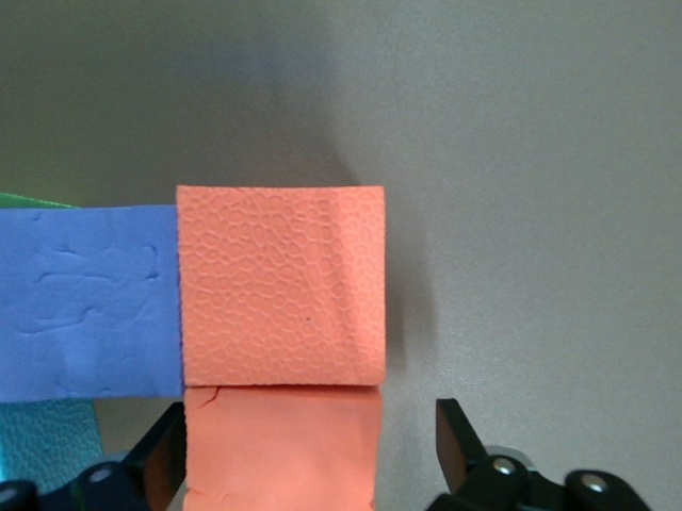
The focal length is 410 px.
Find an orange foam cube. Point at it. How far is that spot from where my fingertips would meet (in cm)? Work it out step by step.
Where the fingertips would meet: pixel (316, 407), depth ≈ 16.4 cm
Orange foam cube: pixel (278, 286), depth ≈ 11.9 cm
Forward = object depth - fingertip depth = 11.9 - 16.4 = -4.5 cm
Right of the fingertips ≈ -0.8 cm
Down from the fingertips ≈ -5.1 cm
Distance = sqrt(forward^2 + right^2 + down^2) = sqrt((-4.5)^2 + (-0.8)^2 + (-5.1)^2) = 6.8 cm
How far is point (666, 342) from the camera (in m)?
0.185
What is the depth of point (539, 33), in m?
0.176
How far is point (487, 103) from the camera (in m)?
0.178
